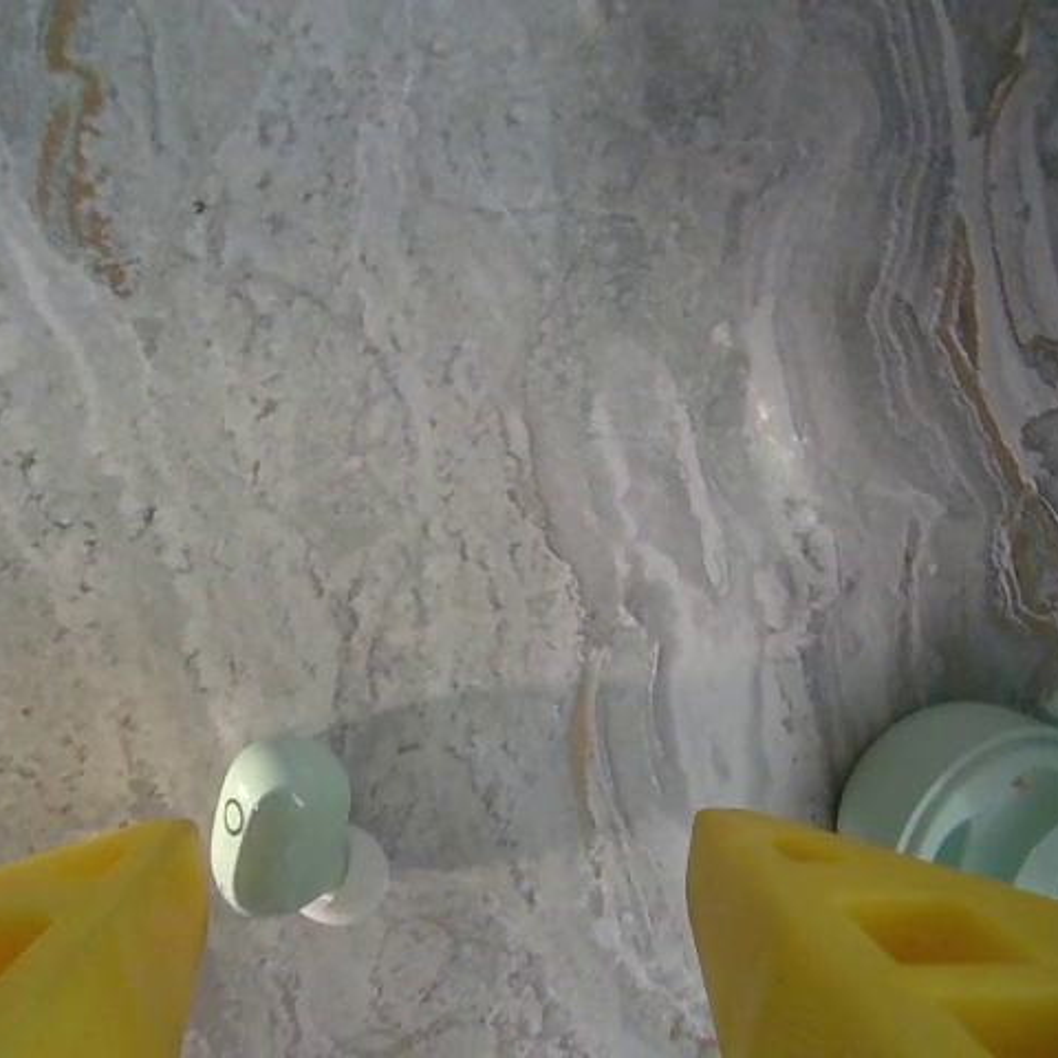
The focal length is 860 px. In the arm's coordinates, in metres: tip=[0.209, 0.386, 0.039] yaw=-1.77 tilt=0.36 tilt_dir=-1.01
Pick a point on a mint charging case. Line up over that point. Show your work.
Mint charging case: pixel (999, 805)
Spot straight below the gripper: (403, 766)
Gap right in the picture ≈ 0.083 m
Gap up in the picture ≈ -0.011 m
Picture right, in the arm's axes = (cos(yaw), sin(yaw)) = (cos(-1.77), sin(-1.77)) = (-0.198, -0.980)
Picture up, in the arm's axes = (-sin(yaw), cos(yaw)) = (0.980, -0.198)
Move = gap right × picture right + gap up × picture up = 0.083 × (-0.198, -0.980) + (-0.011) × (0.980, -0.198) = (-0.027, -0.079) m
Target = tip + move = (0.209, 0.386) + (-0.027, -0.079) = (0.182, 0.307) m
Length of the move = √((-0.027)² + (-0.079)²) = 0.083 m
Lined up already (within 0.02 m)? 0.083 ≥ 0.02, so no
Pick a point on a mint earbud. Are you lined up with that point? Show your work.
Mint earbud: pixel (283, 825)
Spot straight below the gripper: (403, 766)
Gap right in the picture ≈ -0.017 m
Gap up in the picture ≈ 0.000 m
Picture right, in the arm's axes = (cos(yaw), sin(yaw)) = (cos(-1.77), sin(-1.77)) = (-0.198, -0.980)
Picture up, in the arm's axes = (-sin(yaw), cos(yaw)) = (0.980, -0.198)
Move = gap right × picture right + gap up × picture up = -0.017 × (-0.198, -0.980) + 0.000 × (0.980, -0.198) = (0.003, 0.017) m
Target = tip + move = (0.209, 0.386) + (0.003, 0.017) = (0.212, 0.403) m
Length of the move = √(0.003² + 0.017²) = 0.017 m
Lined up (within 0.02 m)? 0.017 < 0.02, so yes
